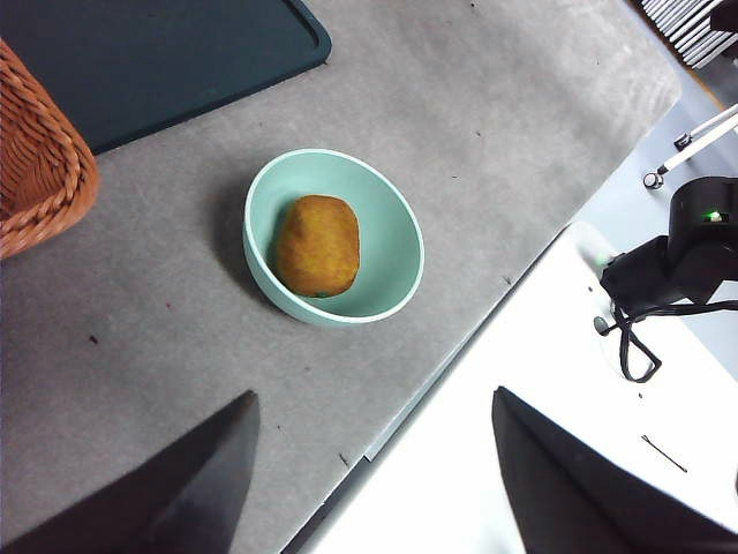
Work out how far the spot at pixel (406, 473) is from the camera's viewpoint. [millimetres] Answer: 344
Work out how far the bowl @ (399, 248) is from the camera's viewpoint. [millimetres] Answer: 365
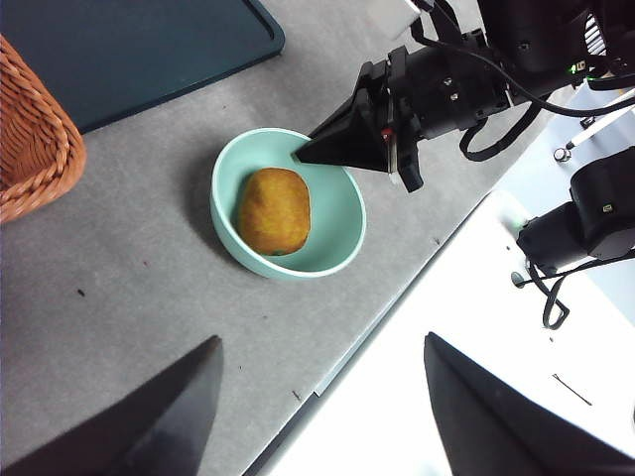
Work out how far the small oval orange-brown fruit @ (273, 208) is from the camera's viewpoint. [millimetres] Answer: 323
Work out how far the spot at pixel (426, 427) is from the camera's viewpoint. [millimetres] Answer: 367
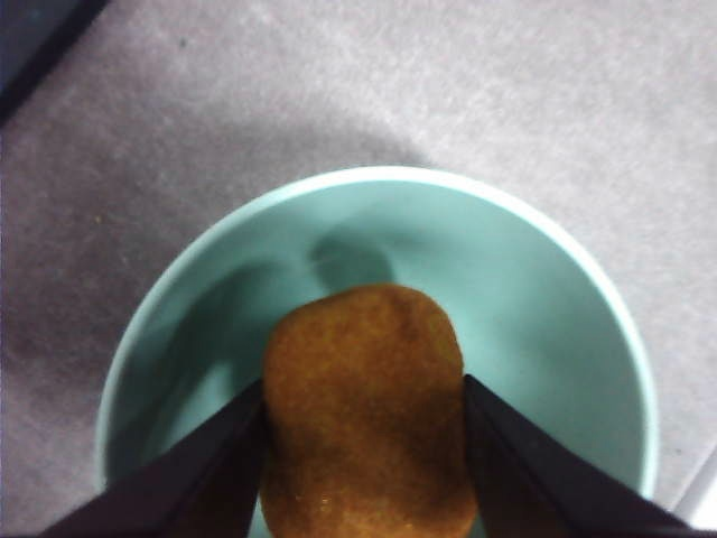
Work out how far the spot at pixel (356, 194) is from the camera's viewpoint. [millimetres] Answer: 117
Work out how far the yellowish fruit @ (364, 420) is from the camera's viewpoint. [millimetres] Answer: 107
